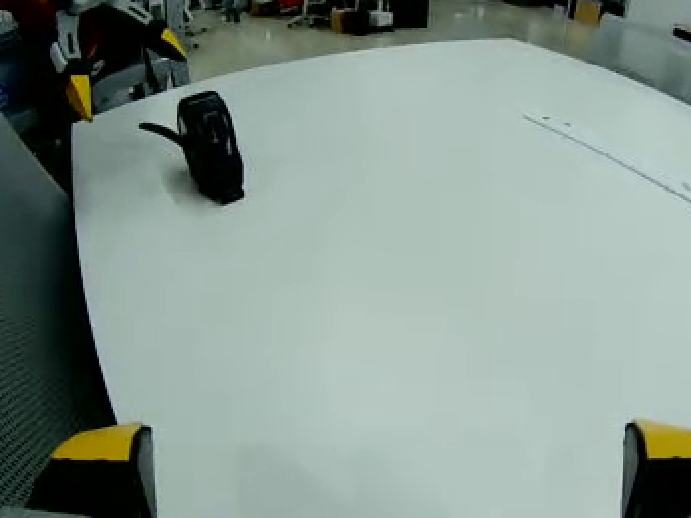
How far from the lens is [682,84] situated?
0.816 meters

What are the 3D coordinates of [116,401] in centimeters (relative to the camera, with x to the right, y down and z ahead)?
(-14.0, 8.7, 21.6)

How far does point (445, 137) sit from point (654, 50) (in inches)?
38.23

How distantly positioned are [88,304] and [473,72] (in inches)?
29.12

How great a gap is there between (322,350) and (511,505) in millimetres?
140

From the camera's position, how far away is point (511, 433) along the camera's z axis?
20.1 cm

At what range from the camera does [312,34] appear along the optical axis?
4.016 m

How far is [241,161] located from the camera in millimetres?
371

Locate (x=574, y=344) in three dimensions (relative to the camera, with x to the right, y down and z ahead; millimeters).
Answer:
(150, 59, 244)

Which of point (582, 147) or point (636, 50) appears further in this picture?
point (636, 50)

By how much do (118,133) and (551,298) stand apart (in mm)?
571

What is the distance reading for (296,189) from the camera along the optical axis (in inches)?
15.33

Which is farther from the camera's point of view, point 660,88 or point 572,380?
point 660,88

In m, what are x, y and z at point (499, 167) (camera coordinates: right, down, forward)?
(0.166, -0.098, 0.425)

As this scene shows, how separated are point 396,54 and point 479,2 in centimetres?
574.3

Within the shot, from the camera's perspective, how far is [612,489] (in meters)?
0.165

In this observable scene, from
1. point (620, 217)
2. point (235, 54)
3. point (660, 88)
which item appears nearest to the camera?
point (620, 217)

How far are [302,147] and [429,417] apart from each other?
13.16 inches

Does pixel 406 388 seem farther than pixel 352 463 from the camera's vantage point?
Yes

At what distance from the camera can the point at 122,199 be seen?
1.265ft

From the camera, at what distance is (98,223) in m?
0.356

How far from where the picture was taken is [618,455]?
18.0 cm

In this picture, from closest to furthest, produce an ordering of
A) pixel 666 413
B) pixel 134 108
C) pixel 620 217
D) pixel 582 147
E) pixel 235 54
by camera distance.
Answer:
pixel 666 413, pixel 620 217, pixel 582 147, pixel 134 108, pixel 235 54
